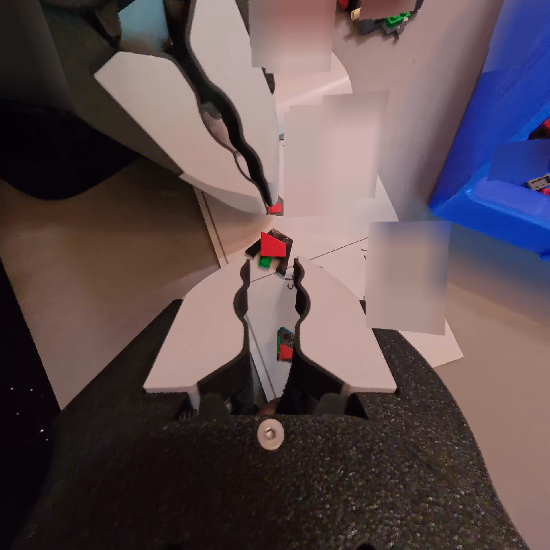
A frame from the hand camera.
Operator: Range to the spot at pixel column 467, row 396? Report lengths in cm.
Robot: 14.7
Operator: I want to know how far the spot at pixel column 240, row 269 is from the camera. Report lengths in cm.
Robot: 11.2
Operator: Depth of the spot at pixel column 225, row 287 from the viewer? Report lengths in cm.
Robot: 10.0
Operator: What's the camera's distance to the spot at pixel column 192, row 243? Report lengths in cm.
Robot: 16.4
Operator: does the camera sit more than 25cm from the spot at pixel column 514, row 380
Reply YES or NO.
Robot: NO
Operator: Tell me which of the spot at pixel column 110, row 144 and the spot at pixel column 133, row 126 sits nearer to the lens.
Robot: spot at pixel column 133, row 126
